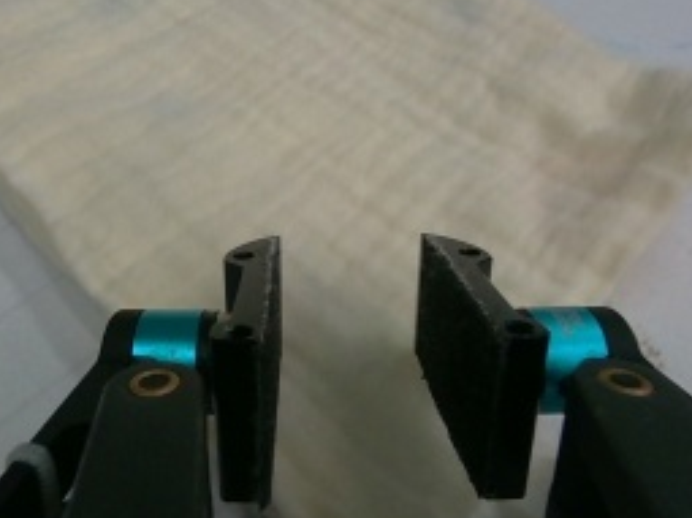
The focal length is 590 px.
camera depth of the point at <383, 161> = 150 mm
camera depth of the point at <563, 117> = 155 mm
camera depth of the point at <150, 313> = 81 mm
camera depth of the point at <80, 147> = 140 mm
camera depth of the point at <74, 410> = 68 mm
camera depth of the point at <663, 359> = 130 mm
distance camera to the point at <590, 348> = 78 mm
